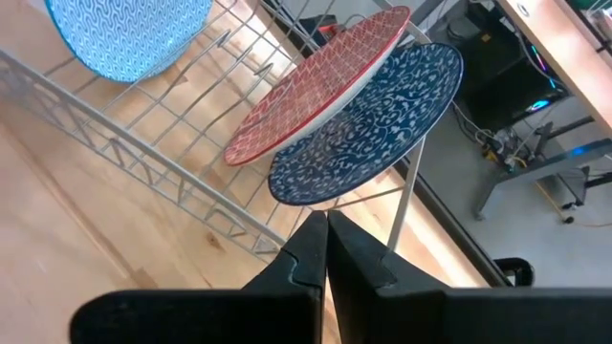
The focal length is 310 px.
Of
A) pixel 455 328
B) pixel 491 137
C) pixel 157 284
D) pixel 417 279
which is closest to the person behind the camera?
pixel 455 328

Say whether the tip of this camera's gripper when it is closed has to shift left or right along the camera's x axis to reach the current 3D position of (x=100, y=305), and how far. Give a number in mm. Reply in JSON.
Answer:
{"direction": "left", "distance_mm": 33}

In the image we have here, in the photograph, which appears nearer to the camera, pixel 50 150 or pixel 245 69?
pixel 50 150

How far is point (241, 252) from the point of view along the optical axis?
1.024ft

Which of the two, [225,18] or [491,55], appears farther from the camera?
[491,55]

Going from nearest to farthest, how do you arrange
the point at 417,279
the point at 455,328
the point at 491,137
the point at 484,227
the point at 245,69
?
the point at 455,328 < the point at 417,279 < the point at 245,69 < the point at 484,227 < the point at 491,137

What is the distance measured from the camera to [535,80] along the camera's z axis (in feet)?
6.334

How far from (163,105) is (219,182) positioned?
0.104m

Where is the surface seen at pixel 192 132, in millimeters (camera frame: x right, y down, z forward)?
(-122, -40, 340)

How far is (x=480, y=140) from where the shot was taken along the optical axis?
2236mm

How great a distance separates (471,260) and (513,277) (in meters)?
0.076

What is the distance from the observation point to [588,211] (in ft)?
8.324

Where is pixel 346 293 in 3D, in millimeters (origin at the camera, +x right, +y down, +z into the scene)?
(10, 30, 75)

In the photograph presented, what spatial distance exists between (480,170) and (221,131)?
2167 millimetres

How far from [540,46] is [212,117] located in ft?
5.025

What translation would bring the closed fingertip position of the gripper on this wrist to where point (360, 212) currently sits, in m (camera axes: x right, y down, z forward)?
(0.062, 0.038, 0.294)

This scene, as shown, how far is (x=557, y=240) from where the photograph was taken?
2208 millimetres

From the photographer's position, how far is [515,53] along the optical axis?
1.848 meters

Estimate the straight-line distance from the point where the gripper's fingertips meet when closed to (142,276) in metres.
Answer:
0.227

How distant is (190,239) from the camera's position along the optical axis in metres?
0.295

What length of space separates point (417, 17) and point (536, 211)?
64.10 inches

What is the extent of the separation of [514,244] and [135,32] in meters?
2.320

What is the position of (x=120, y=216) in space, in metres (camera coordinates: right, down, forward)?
(-0.163, 0.042, 0.275)

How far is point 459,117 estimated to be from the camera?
87.77 inches

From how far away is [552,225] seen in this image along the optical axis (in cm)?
225.2

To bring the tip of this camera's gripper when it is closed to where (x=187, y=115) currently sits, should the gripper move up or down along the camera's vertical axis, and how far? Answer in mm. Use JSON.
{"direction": "up", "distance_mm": 78}
